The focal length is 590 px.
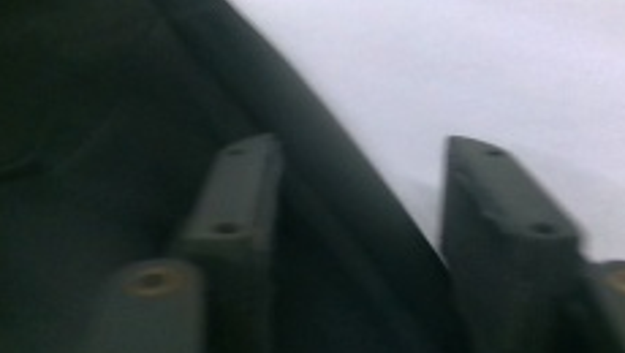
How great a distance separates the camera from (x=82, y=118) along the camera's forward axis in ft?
0.468

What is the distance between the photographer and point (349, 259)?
11.5 cm

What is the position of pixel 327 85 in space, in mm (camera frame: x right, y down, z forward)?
(3, -20, 128)

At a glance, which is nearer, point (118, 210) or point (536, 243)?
point (536, 243)

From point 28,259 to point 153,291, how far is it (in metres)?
0.073

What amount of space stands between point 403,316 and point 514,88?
60 millimetres

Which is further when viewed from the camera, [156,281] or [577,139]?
[577,139]

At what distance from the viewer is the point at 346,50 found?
5.36 inches

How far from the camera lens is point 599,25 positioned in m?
0.137

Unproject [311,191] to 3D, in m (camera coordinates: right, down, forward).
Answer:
(0.000, 0.003, 0.124)

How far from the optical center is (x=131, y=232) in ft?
0.426

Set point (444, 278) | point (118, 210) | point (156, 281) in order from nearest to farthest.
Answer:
point (156, 281), point (444, 278), point (118, 210)

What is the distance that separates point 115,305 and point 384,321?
0.184ft

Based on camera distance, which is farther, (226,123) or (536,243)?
(226,123)

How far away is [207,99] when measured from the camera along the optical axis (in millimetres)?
139

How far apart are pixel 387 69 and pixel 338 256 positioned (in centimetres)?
4.8

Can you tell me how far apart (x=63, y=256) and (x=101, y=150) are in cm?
2.6

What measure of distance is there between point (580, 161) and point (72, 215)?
11.3cm

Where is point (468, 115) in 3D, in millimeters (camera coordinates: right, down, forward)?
(36, -14, 134)

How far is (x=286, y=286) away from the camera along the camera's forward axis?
0.387 ft

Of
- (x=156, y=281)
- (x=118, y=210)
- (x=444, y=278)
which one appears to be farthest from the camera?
(x=118, y=210)

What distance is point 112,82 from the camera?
145 mm

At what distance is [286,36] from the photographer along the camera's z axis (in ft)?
0.448
